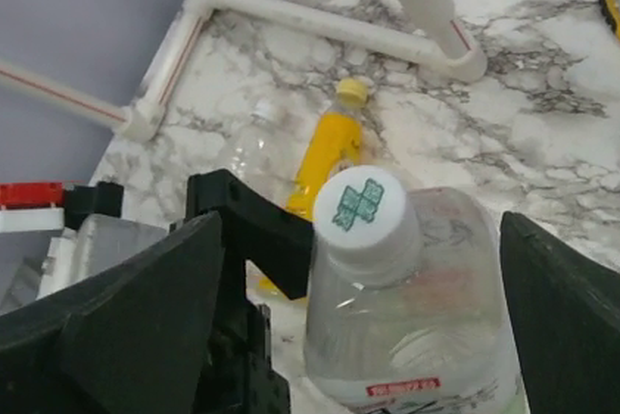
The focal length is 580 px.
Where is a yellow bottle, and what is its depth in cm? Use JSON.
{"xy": [336, 143], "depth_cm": 52.4}
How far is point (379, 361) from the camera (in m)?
0.199
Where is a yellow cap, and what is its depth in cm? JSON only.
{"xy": [352, 92], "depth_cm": 55.9}
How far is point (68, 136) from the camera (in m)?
0.730
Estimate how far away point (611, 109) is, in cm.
48.0
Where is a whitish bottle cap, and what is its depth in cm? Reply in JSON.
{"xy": [365, 214], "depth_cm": 17.1}
